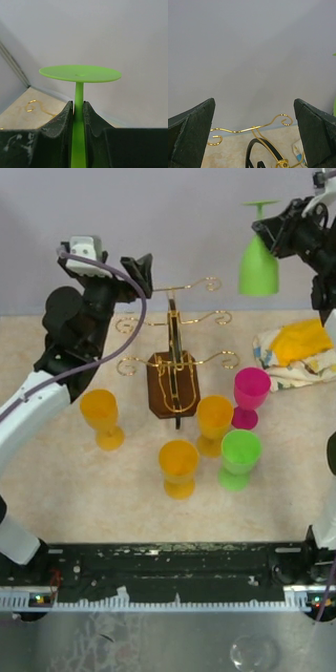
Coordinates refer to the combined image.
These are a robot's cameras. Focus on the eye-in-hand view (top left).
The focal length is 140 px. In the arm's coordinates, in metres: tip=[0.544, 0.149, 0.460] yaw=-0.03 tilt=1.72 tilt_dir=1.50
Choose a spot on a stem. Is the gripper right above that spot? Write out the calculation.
Stem: pixel (78, 101)
Spot straight below the gripper: (79, 103)
Error right in the image: about 0.004 m
Error up in the image: about -0.015 m
Image right, in the arm's axes = (cos(yaw), sin(yaw)) = (cos(-0.03), sin(-0.03)) = (1.000, -0.030)
Image up, in the arm's axes = (-sin(yaw), cos(yaw)) = (0.030, 1.000)
Move = error right * image right + error up * image up = 0.004 * (1.000, -0.030) + (-0.015) * (0.030, 1.000) = (0.004, -0.015) m
New position = tip + move = (0.544, 0.149) + (0.004, -0.015) = (0.548, 0.134) m
Distance to move = sqrt(0.004^2 + (-0.015)^2) = 0.016 m
Lined up (within 0.02 m)? 0.016 < 0.02, so yes
